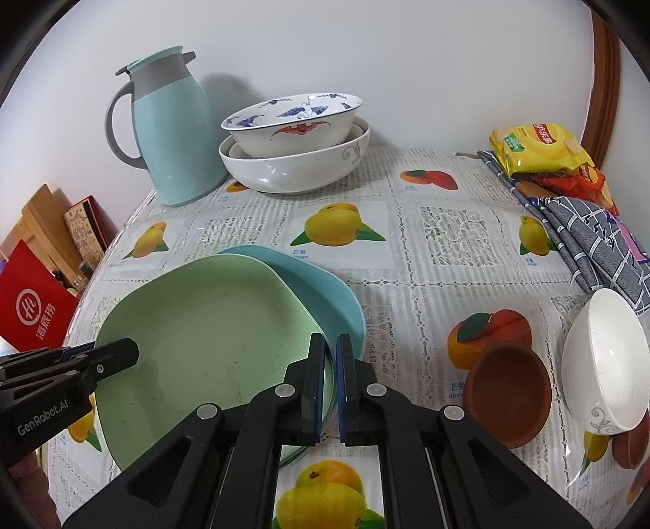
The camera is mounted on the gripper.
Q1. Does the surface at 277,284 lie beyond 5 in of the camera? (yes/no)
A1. yes

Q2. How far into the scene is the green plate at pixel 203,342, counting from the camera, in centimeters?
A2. 15 cm

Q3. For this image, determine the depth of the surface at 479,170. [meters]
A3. 0.33 m

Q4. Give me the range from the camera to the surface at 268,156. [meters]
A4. 0.25 m

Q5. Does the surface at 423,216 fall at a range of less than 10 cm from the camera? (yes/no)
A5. no

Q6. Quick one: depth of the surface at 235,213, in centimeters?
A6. 28 cm

